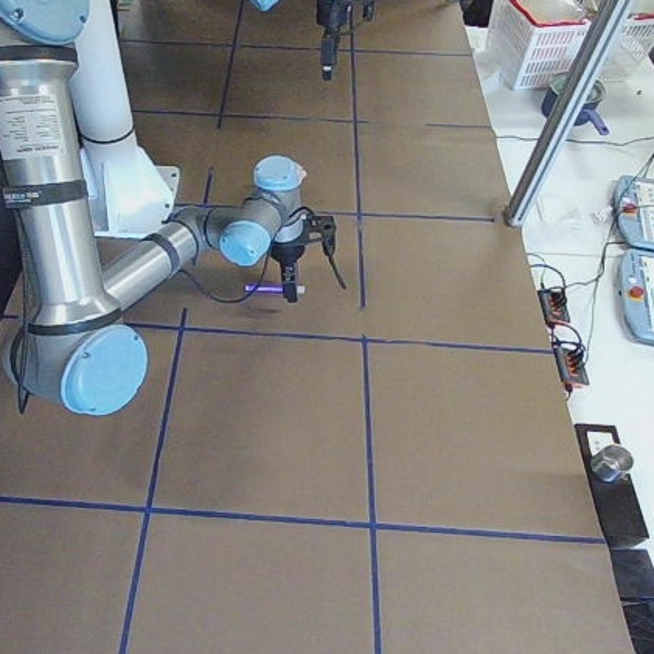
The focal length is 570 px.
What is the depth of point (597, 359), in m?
1.336
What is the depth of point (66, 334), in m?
0.674
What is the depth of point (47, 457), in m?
1.081
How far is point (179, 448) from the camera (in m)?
1.091
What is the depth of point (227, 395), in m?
1.156
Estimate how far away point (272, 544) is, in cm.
98.8
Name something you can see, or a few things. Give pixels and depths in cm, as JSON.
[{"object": "black box under cup", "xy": [619, 505], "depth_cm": 106.6}, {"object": "white plastic basket", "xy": [645, 19], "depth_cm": 180.7}, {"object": "aluminium frame post", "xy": [567, 36], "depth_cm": 179.5}, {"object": "small steel cup", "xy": [611, 462], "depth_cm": 108.5}]
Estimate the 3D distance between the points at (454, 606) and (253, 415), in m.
0.478
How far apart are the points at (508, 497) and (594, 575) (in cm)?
17.3
